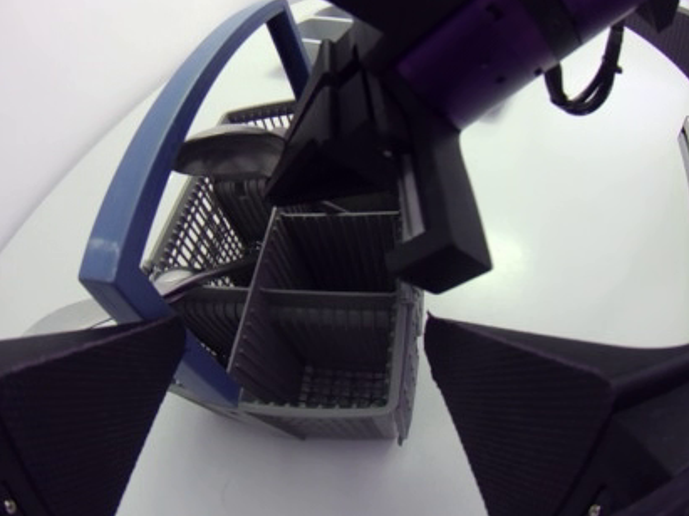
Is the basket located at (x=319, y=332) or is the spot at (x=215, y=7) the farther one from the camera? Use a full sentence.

Measured from the camera, the farther of the basket located at (x=319, y=332) and the spot at (x=215, y=7) is the spot at (x=215, y=7).

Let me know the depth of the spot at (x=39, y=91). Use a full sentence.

The estimated depth of the spot at (x=39, y=91) from the camera is 0.434 meters.

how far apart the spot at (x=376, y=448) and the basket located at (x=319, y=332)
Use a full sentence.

In the real scene, the spot at (x=376, y=448) and the basket located at (x=319, y=332) are separated by 0.093 meters, point to point.

